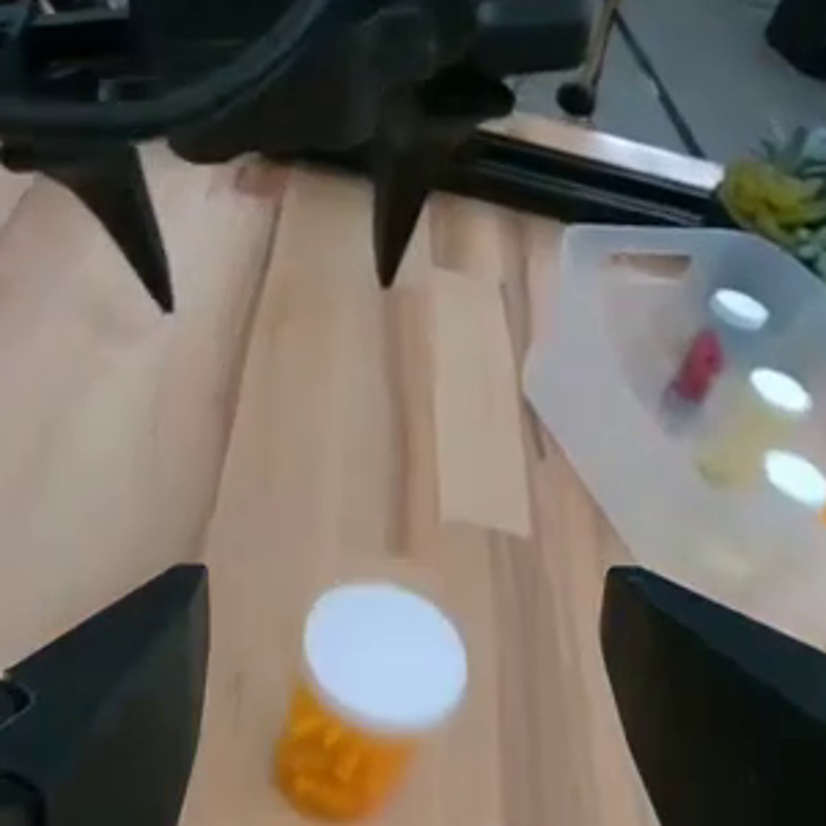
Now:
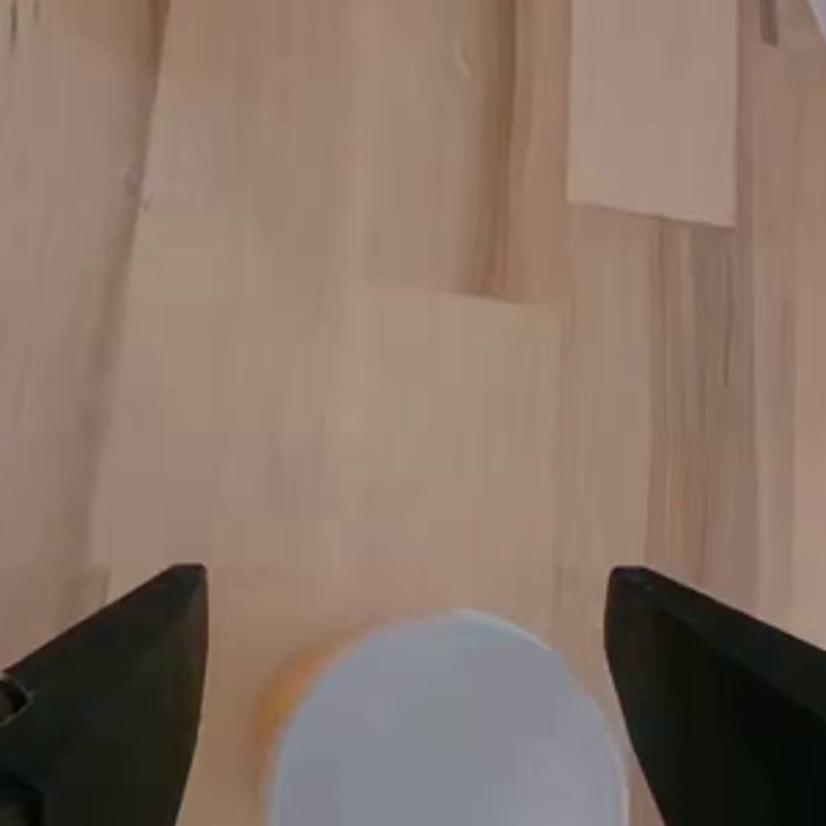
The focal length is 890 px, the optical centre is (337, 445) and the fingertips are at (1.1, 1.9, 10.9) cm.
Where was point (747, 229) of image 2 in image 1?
[539, 542]
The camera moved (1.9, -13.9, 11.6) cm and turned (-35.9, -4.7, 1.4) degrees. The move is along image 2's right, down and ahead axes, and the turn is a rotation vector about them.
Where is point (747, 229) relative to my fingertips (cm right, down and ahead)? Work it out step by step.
Same point in image 1: (539, 542)
Lens distortion: small
With the camera's turn undone = (539, 542) rotated by (35.9, 4.7, -1.4) degrees = (651, -75)
Shift in y = -75 - 229 = -304 px
Pixels from centre = -75 - 445 = -520 px
Depth = (focal length * move down - pixels from centre * move ahead) / shift = (890 * (-13.9) - (-520) * 11.6) / (-304) = (-12371 - (-6032)) / (-304) = -6339 / (-304) = 20.9 cm
Right of the camera ≈ 9.8 cm
Down from the camera ≈ -5.2 cm
Offset = (right, down, depth) - fingertips = (9.8, -5.2, 20.9) - (1.1, 1.9, 10.9) = (8.7, -7.1, 10.0) cm
Between the fingers? no
